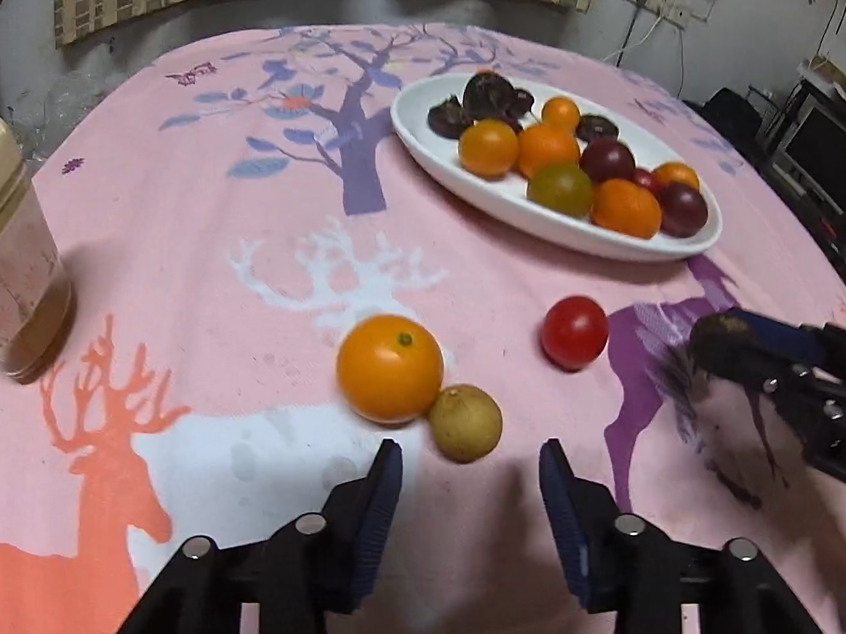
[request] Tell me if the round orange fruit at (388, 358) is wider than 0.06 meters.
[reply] No.
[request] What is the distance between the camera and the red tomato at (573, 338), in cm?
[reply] Estimated at 15.8 centimeters.
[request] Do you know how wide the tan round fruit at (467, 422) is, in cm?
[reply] roughly 2.4 centimeters
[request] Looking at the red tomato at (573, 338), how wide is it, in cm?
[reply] 3.1 centimeters wide.
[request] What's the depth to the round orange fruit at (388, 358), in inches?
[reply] 4.7 inches or so.
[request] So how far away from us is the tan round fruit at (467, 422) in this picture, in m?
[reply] It's about 0.126 meters away.
